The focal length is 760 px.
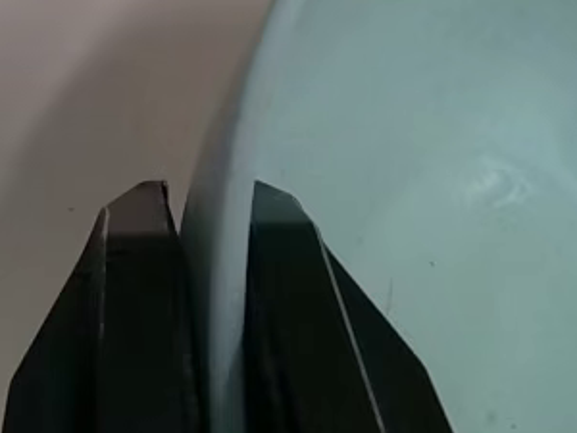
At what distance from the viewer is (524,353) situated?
5.85 inches

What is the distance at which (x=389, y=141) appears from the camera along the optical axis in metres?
0.132

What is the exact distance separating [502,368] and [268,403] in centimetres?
9.2

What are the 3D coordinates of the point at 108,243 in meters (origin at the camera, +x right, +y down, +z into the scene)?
(-0.017, 0.003, 0.070)

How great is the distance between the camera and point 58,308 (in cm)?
6.8

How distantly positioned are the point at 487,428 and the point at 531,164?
0.048 meters

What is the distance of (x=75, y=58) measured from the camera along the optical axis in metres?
0.149

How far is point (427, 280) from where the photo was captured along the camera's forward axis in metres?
0.142

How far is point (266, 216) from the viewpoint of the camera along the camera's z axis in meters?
0.076

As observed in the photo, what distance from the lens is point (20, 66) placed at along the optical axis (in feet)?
0.477

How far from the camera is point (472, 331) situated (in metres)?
0.145

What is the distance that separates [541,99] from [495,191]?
0.019 metres

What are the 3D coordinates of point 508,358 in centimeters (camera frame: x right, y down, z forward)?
(3.8, 2.5, 14.7)

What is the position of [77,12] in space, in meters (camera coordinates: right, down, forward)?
(-0.044, -0.042, 0.151)

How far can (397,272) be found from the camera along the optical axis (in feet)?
0.455

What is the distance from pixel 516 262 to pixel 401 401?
0.090 meters

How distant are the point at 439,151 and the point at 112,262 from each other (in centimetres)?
8.4
